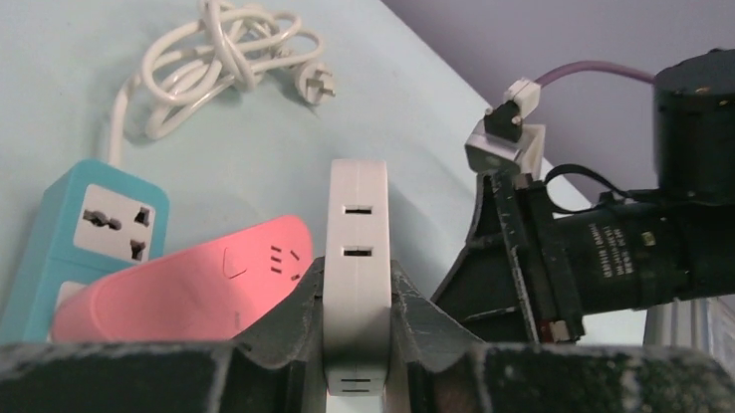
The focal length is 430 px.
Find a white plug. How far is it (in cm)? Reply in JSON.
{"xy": [314, 77], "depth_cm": 35.9}
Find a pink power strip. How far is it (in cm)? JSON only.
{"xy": [193, 296], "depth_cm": 18.3}
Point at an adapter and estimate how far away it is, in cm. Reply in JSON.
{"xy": [103, 214], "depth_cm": 19.8}
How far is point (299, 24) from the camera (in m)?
0.345
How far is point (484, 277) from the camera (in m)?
0.225
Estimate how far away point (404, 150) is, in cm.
40.6
